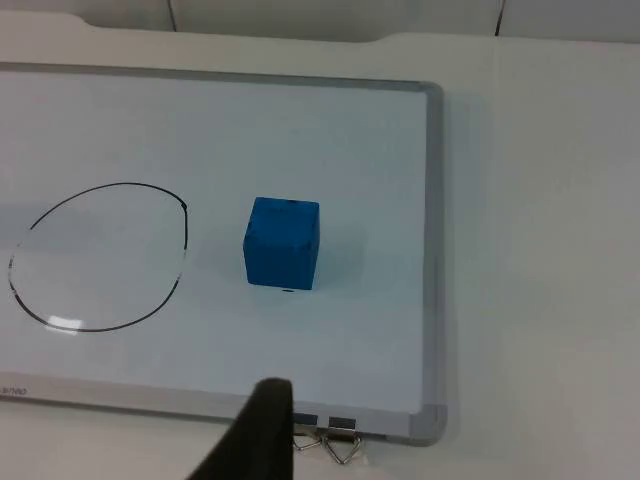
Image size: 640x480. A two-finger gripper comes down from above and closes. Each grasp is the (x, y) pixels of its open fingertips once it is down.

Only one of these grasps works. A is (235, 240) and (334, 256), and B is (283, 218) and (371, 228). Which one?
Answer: A

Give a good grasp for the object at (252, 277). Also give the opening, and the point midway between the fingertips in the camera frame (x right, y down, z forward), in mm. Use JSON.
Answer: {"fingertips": [[239, 242], [330, 253]], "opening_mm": 73, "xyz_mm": [-27, -7, 478]}

